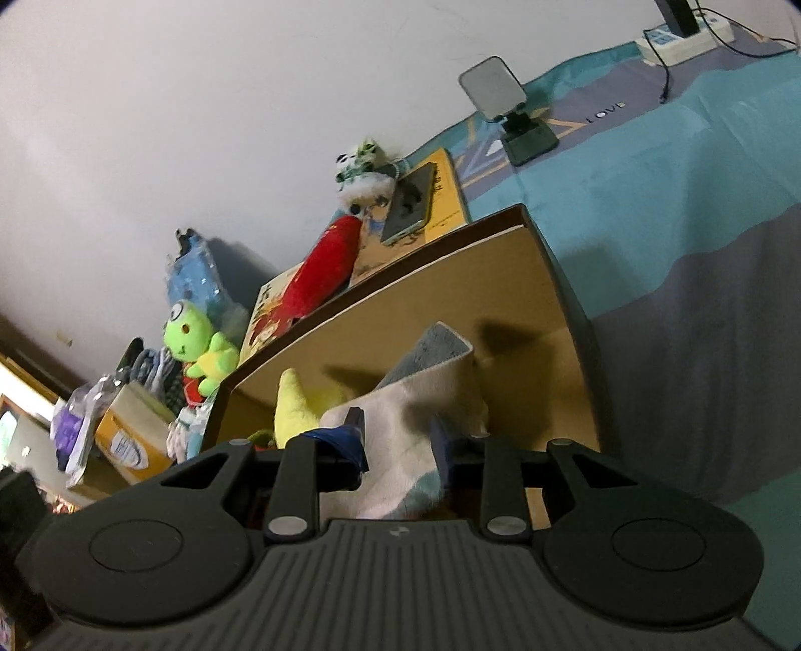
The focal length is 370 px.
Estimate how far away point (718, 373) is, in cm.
15.0
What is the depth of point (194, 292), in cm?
66.9
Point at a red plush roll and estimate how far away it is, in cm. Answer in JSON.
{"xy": [326, 267], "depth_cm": 51.5}
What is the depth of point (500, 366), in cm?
26.4
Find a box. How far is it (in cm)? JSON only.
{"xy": [131, 432], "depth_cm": 58.6}
